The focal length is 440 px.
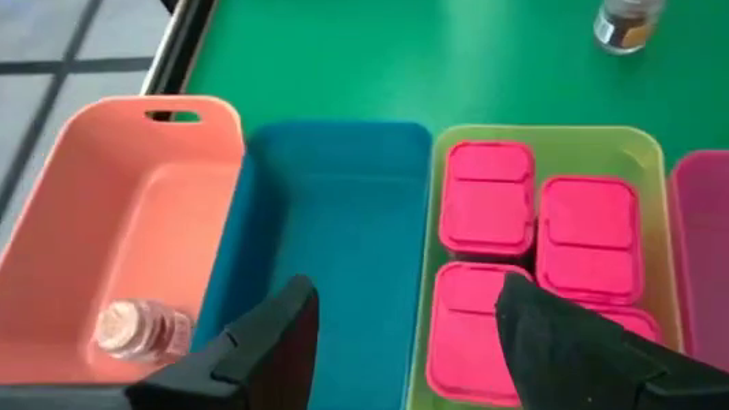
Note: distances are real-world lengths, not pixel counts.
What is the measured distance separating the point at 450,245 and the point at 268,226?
147mm

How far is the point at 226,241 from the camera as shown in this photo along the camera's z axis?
28.0 centimetres

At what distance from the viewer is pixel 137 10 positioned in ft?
7.088

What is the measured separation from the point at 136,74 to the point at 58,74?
0.426 m

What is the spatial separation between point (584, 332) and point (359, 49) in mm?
378

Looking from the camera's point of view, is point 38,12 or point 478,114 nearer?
point 478,114

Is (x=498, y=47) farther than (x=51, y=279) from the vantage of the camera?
Yes

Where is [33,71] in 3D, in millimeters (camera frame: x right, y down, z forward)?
(-1546, -622, 2075)

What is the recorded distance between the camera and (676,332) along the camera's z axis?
0.695 feet

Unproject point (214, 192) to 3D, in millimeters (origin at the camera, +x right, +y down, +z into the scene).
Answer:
(-126, -11, 372)

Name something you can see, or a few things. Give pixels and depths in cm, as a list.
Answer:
- blue tray [334, 230]: 33.8 cm
- yellow-green tray [546, 141]: 26.9 cm

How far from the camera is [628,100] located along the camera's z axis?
1.094ft

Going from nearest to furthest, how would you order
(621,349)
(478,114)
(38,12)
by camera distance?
(621,349) → (478,114) → (38,12)

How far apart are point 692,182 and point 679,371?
251 millimetres

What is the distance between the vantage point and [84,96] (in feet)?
6.355

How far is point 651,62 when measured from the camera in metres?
0.344

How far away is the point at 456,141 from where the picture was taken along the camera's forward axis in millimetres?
274

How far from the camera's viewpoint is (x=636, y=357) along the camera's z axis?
2.50 inches
